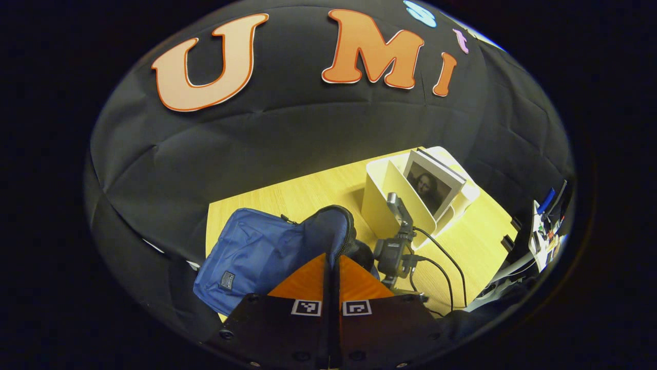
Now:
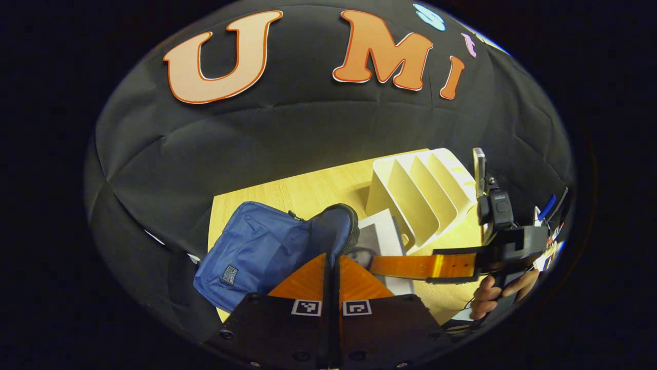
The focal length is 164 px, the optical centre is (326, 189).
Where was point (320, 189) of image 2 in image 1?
[314, 192]
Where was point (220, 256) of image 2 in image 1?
[218, 263]
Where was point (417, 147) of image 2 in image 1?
[412, 146]
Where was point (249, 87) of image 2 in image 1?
[238, 93]
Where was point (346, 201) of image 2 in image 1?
[340, 203]
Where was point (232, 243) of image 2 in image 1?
[228, 250]
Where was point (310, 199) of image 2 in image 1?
[305, 203]
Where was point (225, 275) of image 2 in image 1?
[223, 281]
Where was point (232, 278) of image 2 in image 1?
[229, 284]
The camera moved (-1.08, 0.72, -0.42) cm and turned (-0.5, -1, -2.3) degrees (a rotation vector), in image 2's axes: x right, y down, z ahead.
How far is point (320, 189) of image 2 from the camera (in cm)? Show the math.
In image 1: (314, 192)
Lens distortion: small
Corrected for the turn = (314, 192) rotated by (0.5, 1, 2.3) degrees = (317, 190)
Disparity in x = 317 - 320 = -3 px, too small to triangulate
Depth by eye: about 61.0 cm
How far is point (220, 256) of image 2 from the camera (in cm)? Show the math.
In image 1: (218, 263)
Lens distortion: too large to triangulate
Depth by eye: about 28.7 cm
